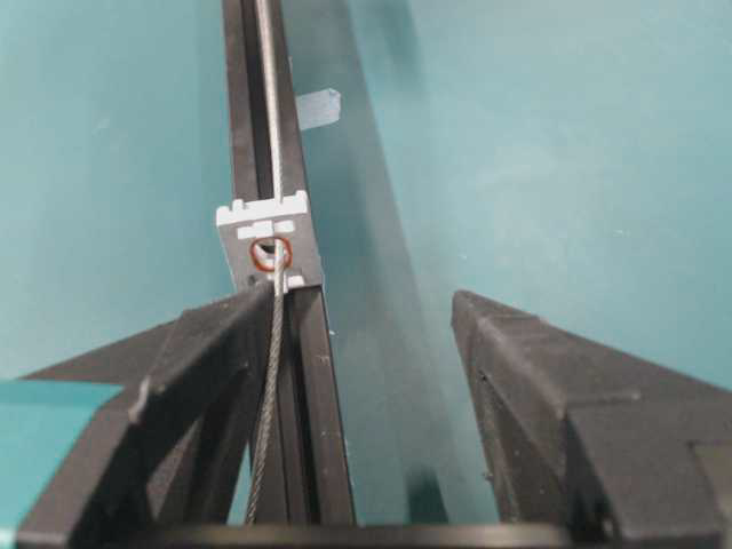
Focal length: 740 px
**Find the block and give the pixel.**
(x=269, y=237)

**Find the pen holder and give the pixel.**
not visible

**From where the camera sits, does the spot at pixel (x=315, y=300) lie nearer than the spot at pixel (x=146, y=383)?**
nope

